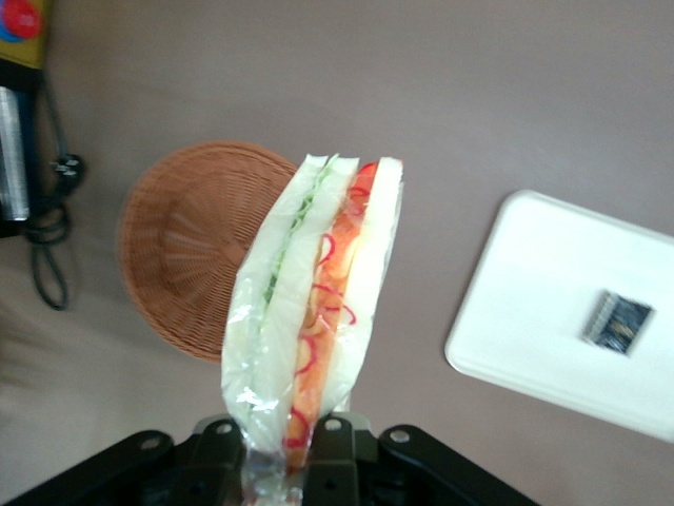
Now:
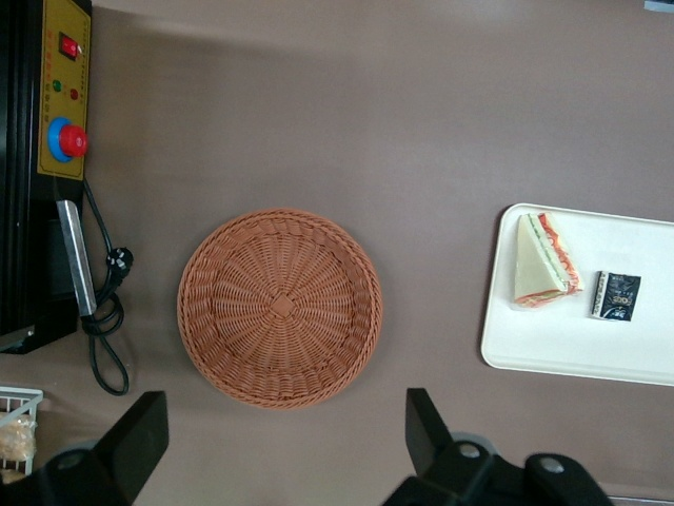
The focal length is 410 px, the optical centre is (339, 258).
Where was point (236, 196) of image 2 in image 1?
[206, 121]
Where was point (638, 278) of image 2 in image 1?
[652, 311]
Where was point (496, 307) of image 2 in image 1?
[472, 304]
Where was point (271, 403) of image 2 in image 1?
[203, 354]
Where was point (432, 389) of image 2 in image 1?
[383, 377]
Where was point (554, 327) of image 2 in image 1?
[535, 341]
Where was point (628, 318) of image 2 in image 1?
[625, 352]
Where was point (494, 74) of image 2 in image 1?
[536, 27]
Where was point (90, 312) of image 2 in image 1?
[17, 218]
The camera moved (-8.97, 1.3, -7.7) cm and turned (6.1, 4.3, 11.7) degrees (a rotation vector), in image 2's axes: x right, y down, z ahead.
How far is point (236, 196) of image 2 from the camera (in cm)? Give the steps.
Same point in image 1: (206, 121)
Lens distortion: small
With the camera's turn undone = (206, 121) rotated by (-6.1, -4.3, -11.7) degrees = (154, 197)
Parallax in x = 154 - 236 = -82 px
Pixels from centre = 154 - 339 = -185 px
Depth = (focal length * move right - pixels from centre * move ahead) / parallax = (410 * (-8.97) - (-185) * (-7.7)) / (-82) = (-3677.7 - 1424.5) / (-82) = -5102.2 / (-82) = 62.2 cm
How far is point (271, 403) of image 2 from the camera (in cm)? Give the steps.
Same point in image 1: (203, 354)
Lens distortion: small
With the camera's turn undone = (203, 354) rotated by (-6.1, -4.3, -11.7) degrees = (191, 435)
Parallax in x = 191 - 271 = -80 px
Pixels from centre = 191 - 339 = -148 px
Depth = (focal length * move right - pixels from centre * move ahead) / parallax = (410 * (-8.97) - (-148) * (-7.7)) / (-80) = (-3677.7 - 1139.6) / (-80) = -4817.3 / (-80) = 60.2 cm
